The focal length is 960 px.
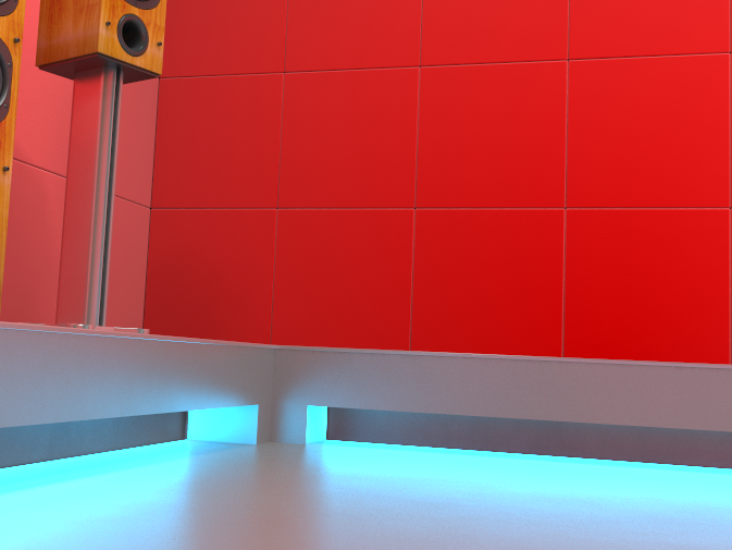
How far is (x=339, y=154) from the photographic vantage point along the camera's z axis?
3402 millimetres

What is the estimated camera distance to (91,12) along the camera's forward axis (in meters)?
2.18

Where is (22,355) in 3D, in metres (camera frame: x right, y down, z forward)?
(-0.52, 0.12, 1.43)

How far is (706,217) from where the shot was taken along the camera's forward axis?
310 cm

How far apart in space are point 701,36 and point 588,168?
0.54 metres

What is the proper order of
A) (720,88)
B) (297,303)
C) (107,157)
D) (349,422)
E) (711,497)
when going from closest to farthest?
(711,497)
(107,157)
(349,422)
(720,88)
(297,303)

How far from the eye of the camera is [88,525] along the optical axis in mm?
1200

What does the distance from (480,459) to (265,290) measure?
4.23 ft

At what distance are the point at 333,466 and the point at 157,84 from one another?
80.8 inches

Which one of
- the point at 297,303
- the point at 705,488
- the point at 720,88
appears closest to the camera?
the point at 705,488

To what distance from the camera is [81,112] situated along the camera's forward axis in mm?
2279

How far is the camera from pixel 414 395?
2451 mm

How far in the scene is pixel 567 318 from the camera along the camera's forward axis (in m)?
3.17

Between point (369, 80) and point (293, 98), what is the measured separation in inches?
11.3

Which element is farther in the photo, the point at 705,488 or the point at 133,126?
the point at 133,126

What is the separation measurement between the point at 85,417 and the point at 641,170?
84.1 inches

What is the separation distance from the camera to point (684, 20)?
3170 mm

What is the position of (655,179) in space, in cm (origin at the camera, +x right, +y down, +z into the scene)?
(92, -31, 314)

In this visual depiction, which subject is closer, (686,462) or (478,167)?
(686,462)

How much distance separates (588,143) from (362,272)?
0.87 meters

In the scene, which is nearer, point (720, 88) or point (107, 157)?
point (107, 157)

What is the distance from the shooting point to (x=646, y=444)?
8.21ft

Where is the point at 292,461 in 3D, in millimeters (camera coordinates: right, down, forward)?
(-160, 401, 2085)
